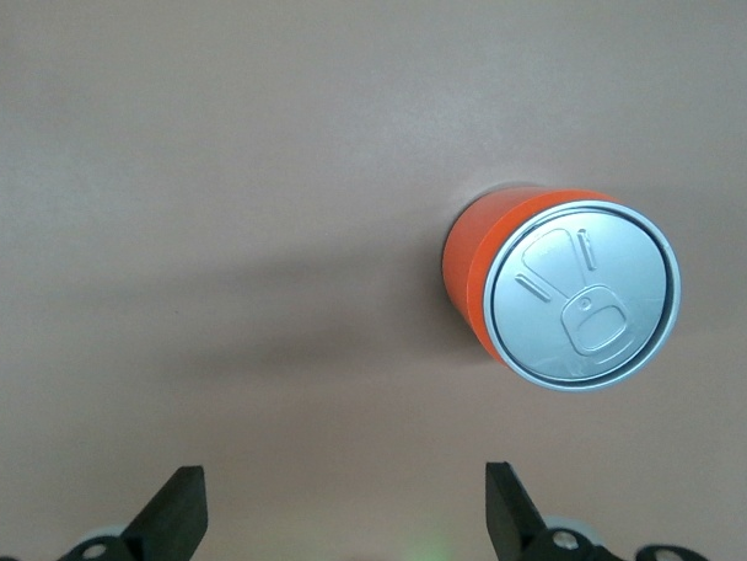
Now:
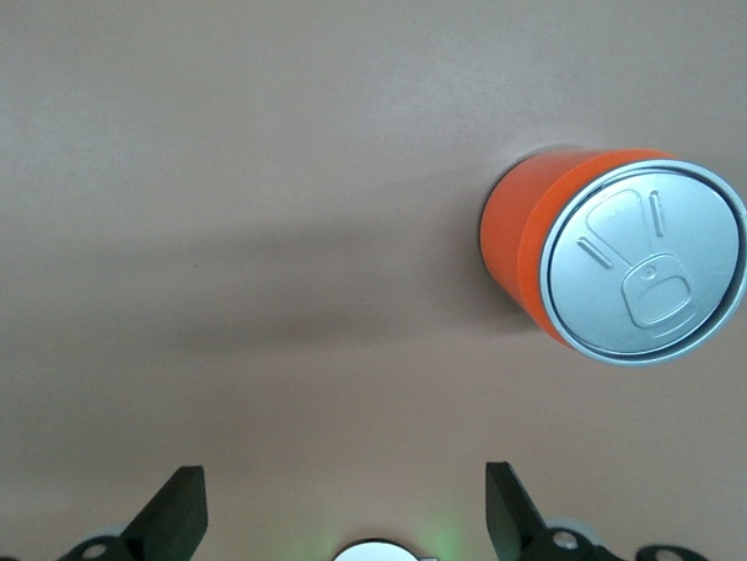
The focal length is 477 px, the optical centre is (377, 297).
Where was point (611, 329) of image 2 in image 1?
[555, 357]
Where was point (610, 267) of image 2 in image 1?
[548, 300]
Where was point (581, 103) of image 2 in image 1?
[529, 144]
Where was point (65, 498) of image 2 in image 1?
[57, 544]
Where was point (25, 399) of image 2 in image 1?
[16, 447]
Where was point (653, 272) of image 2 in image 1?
[588, 303]
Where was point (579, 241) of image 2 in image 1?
[517, 278]
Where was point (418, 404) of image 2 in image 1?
[396, 434]
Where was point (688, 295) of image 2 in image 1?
[624, 323]
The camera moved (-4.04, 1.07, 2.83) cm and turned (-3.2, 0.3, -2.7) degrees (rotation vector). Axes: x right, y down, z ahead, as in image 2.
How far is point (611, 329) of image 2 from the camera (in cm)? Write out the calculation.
Match in image 1: (555, 357)
Lens distortion: small
Without the rotation = (555, 357) rotated by (3.2, -0.3, 2.7) degrees = (549, 338)
Shift in x = 549 − 611 = -62 px
Pixels from centre = 549 − 377 = 172 px
Depth = (focal length × move right − pixels from centre × move ahead) ÷ shift = (477 × (-4.04) − 172 × 2.83) ÷ (-62) = (-1927.08 − 486.76) ÷ (-62) = -2413.84 ÷ (-62) = 38.9 cm
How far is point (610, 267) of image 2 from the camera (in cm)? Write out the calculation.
Match in image 1: (548, 300)
Lens distortion: small
Without the rotation = (548, 300) rotated by (3.2, -0.3, 2.7) degrees = (546, 281)
Shift in x = 546 − 610 = -64 px
Pixels from centre = 546 − 377 = 169 px
Depth = (focal length × move right − pixels from centre × move ahead) ÷ shift = (477 × (-4.04) − 169 × 2.83) ÷ (-64) = (-1927.08 − 478.27) ÷ (-64) = -2405.35 ÷ (-64) = 37.6 cm
